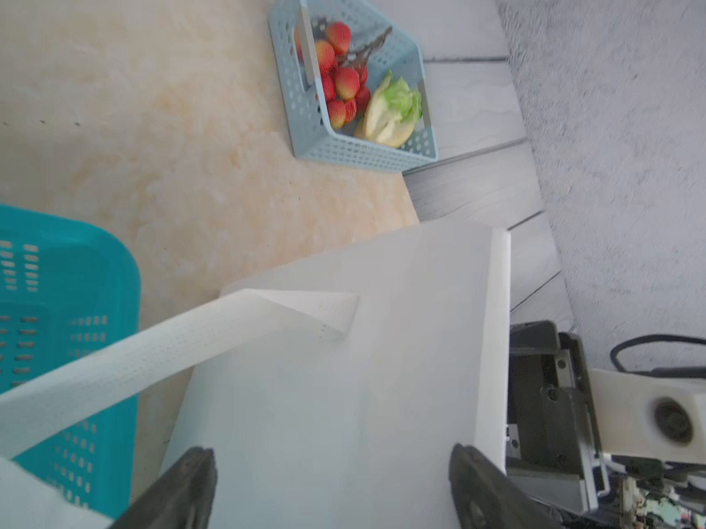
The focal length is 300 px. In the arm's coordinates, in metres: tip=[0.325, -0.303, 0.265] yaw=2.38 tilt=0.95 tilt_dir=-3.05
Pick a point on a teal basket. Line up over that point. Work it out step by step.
Teal basket: at (13, 287)
Going straight down, the gripper lands at: (140, 384)
Offset right in the picture: about -0.090 m
Offset up in the picture: about 0.069 m
Picture right, in the arm's axes = (cos(yaw), sin(yaw)) = (cos(2.38), sin(2.38)) = (-0.724, 0.690)
Picture up, in the arm's axes = (-sin(yaw), cos(yaw)) = (-0.690, -0.724)
Move = offset right * picture right + offset up * picture up = -0.090 * (-0.724, 0.690) + 0.069 * (-0.690, -0.724) = (0.018, -0.112) m
Goal = tip + move = (0.325, -0.303) + (0.018, -0.112) = (0.343, -0.415) m
Length of the move = sqrt(0.018^2 + (-0.112)^2) = 0.113 m
Already lined up (within 0.02 m)? 0.113 >= 0.02, so no
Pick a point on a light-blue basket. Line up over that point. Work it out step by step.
Light-blue basket: at (317, 144)
Going straight down, the gripper lands at: (140, 384)
Offset right in the picture: about 0.158 m
Offset up in the picture: about 0.266 m
Picture right, in the arm's axes = (cos(yaw), sin(yaw)) = (cos(2.38), sin(2.38)) = (-0.724, 0.690)
Picture up, in the arm's axes = (-sin(yaw), cos(yaw)) = (-0.690, -0.724)
Move = offset right * picture right + offset up * picture up = 0.158 * (-0.724, 0.690) + 0.266 * (-0.690, -0.724) = (-0.298, -0.084) m
Goal = tip + move = (0.325, -0.303) + (-0.298, -0.084) = (0.027, -0.387) m
Length of the move = sqrt((-0.298)^2 + (-0.084)^2) = 0.310 m
Already lined up (within 0.02 m)? 0.310 >= 0.02, so no
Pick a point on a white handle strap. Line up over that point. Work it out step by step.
White handle strap: at (19, 426)
Going straight down, the gripper lands at: (140, 384)
Offset right in the picture: about -0.073 m
Offset up in the picture: about 0.002 m
Picture right, in the arm's axes = (cos(yaw), sin(yaw)) = (cos(2.38), sin(2.38)) = (-0.724, 0.690)
Picture up, in the arm's axes = (-sin(yaw), cos(yaw)) = (-0.690, -0.724)
Move = offset right * picture right + offset up * picture up = -0.073 * (-0.724, 0.690) + 0.002 * (-0.690, -0.724) = (0.051, -0.052) m
Goal = tip + move = (0.325, -0.303) + (0.051, -0.052) = (0.376, -0.355) m
Length of the move = sqrt(0.051^2 + (-0.052)^2) = 0.073 m
Already lined up (within 0.02 m)? 0.073 >= 0.02, so no
